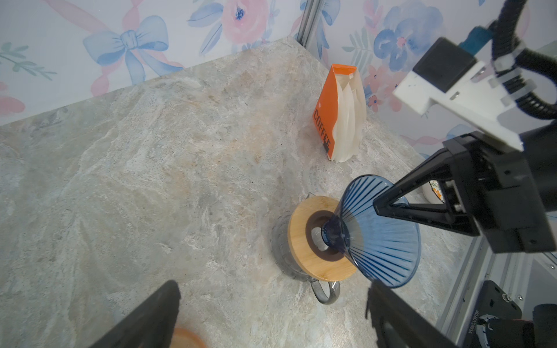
(1) What's the 3D distance the orange holder located at (325,117) to the wooden collar located at (304,241)?
(1) 28.3cm
(2) 51.5cm
Solution: 1
(2) What's the 3D distance pixel (343,137) to pixel (220,198)?
(1) 26.9cm
(2) 12.4cm
Solution: 1
(3) What's the 3D distance pixel (362,33) to pixel (499,264)?
(1) 38.2cm
(2) 61.7cm
Solution: 2
(4) What's the 3D distance pixel (446,153) to pixel (148,212)?
(1) 26.8cm
(2) 18.5cm
(3) 39.0cm
(4) 12.7cm
Solution: 3
(5) Give the depth of the orange holder located at (325,117) relative to the camera.
(1) 42.9cm
(2) 89.5cm
Solution: 1
(6) Does the wooden collar located at (304,241) appear deeper in the image than pixel (148,212)?
(1) No
(2) Yes
Solution: 1
(7) Figure out the depth difference between pixel (362,33) and the closer pixel (441,72)
(1) 23.8cm
(2) 39.6cm
(3) 14.3cm
(4) 66.1cm
Solution: 2
